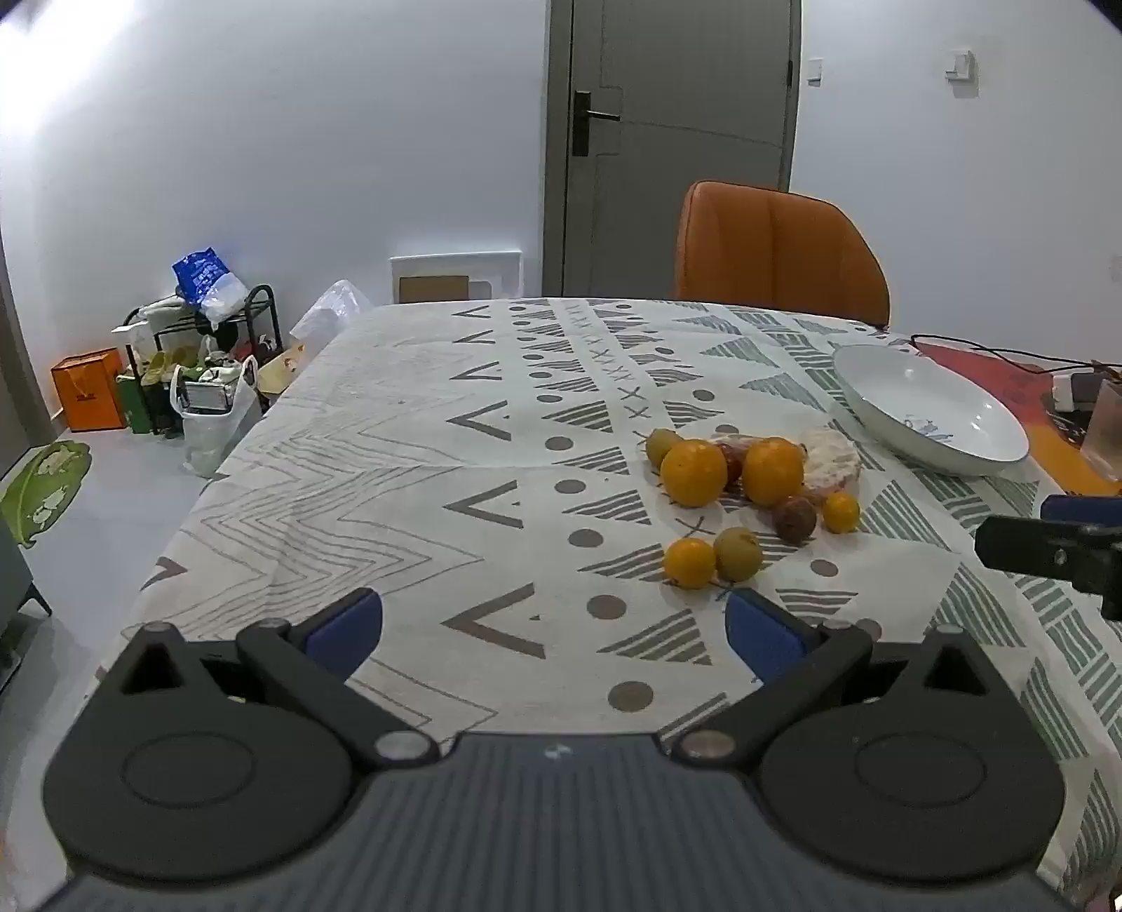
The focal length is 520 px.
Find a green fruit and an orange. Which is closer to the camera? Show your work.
Green fruit: at (738, 549), depth ≈ 24.6 cm
Orange: at (695, 470), depth ≈ 28.8 cm
Depths: 24.6 < 28.8
Closer: green fruit
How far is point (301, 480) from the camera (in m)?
0.306
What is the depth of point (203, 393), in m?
1.427
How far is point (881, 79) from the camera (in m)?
0.948
